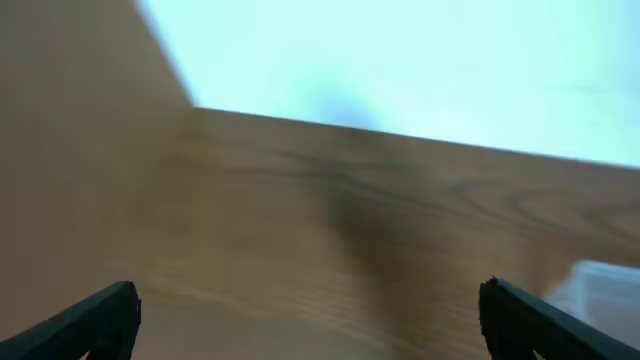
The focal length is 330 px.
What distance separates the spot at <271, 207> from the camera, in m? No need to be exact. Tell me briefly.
The spot at <271, 207> is at a depth of 0.54 meters.

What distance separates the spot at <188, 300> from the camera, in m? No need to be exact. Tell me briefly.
The spot at <188, 300> is at a depth of 0.47 meters.

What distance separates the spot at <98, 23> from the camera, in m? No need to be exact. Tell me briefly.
The spot at <98, 23> is at a depth of 0.46 meters.

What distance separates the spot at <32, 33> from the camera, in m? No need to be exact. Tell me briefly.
The spot at <32, 33> is at a depth of 0.40 meters.

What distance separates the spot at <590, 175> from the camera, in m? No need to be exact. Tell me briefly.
The spot at <590, 175> is at a depth of 0.52 meters.

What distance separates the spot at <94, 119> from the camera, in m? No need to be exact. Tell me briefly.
The spot at <94, 119> is at a depth of 0.49 meters.

